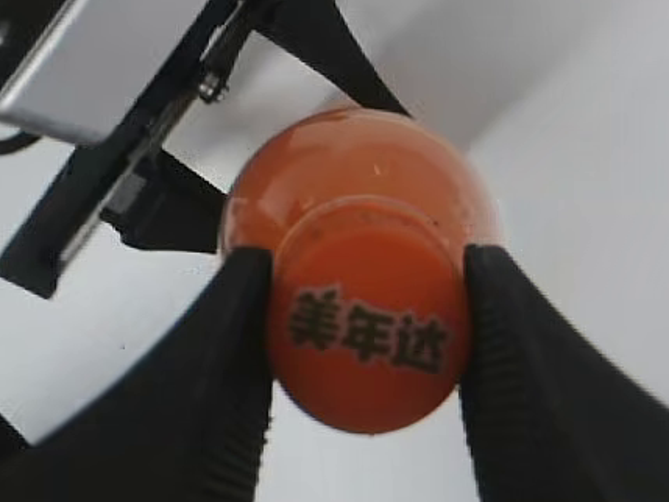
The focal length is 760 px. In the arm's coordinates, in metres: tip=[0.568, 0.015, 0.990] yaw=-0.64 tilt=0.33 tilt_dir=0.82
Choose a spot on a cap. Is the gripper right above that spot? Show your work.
Cap: at (367, 332)
Spot straight below the gripper: (370, 306)
Gap right in the image ≈ -0.002 m
Gap up in the image ≈ 0.002 m
Image right, in the arm's axes = (cos(yaw), sin(yaw)) = (cos(-0.64), sin(-0.64)) = (0.802, -0.597)
Image up, in the arm's axes = (-sin(yaw), cos(yaw)) = (0.597, 0.802)
Move = gap right × image right + gap up × image up = -0.002 × (0.802, -0.597) + 0.002 × (0.597, 0.802) = (0.000, 0.003) m
Target = tip + move = (0.568, 0.015) + (0.000, 0.003) = (0.568, 0.018) m
Length of the move = √(0.000² + 0.003²) = 0.003 m
Lined up (within 0.02 m)? 0.003 < 0.02, so yes
